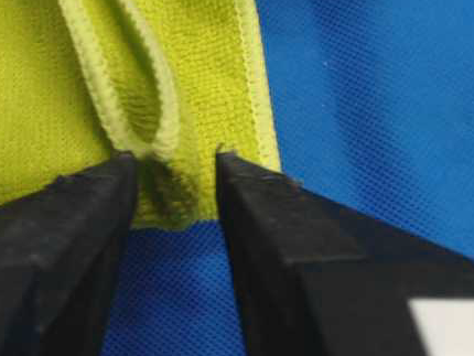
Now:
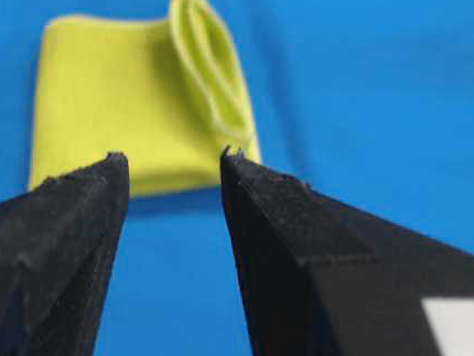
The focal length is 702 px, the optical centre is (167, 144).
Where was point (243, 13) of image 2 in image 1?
out of view
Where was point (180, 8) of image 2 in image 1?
out of view
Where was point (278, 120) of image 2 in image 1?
[351, 38]
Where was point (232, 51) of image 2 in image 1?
out of view
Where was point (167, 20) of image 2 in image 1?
out of view
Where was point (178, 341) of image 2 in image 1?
out of view
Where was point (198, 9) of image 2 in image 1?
out of view
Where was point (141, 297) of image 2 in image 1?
out of view
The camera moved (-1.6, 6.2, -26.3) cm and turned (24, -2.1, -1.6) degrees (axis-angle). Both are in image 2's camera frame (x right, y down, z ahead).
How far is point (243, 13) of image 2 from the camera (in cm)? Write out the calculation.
In image 1: out of view, so can't triangulate
Depth by eye: about 49.3 cm
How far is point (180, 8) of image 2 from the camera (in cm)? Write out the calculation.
In image 1: out of view, so can't triangulate
Depth by eye: about 44.2 cm
